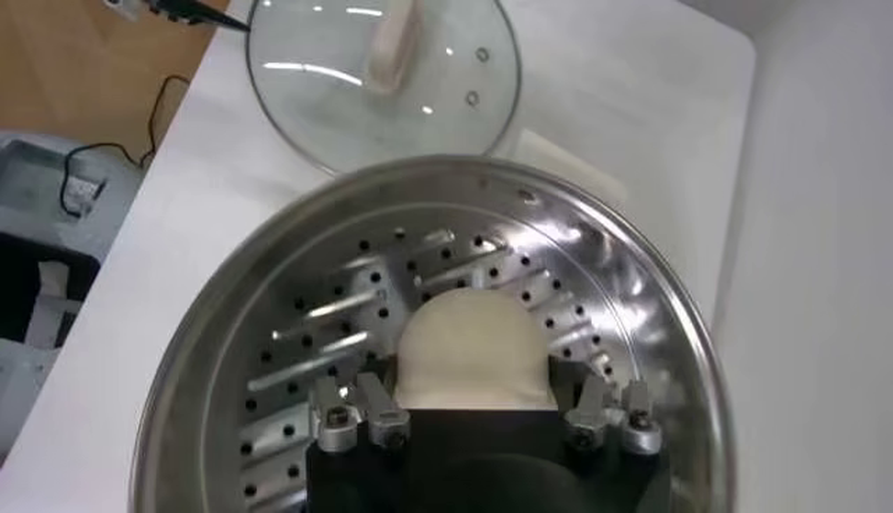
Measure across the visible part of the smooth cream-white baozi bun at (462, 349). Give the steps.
True span ≈ 7.7 cm
Endpoints: (398, 349), (547, 349)
Apparent span = 547 - 398 = 149 px
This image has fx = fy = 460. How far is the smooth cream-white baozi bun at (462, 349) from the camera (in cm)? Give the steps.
Depth = focal length * true span / apparent span = 460 * 7.7 / 149 = 23.8 cm
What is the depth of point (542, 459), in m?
0.140
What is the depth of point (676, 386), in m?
0.273
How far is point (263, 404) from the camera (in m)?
0.269
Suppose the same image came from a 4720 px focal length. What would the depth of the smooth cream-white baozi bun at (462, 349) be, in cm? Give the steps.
Depth = focal length * true span / apparent span = 4720 * 7.7 / 149 = 243.9 cm
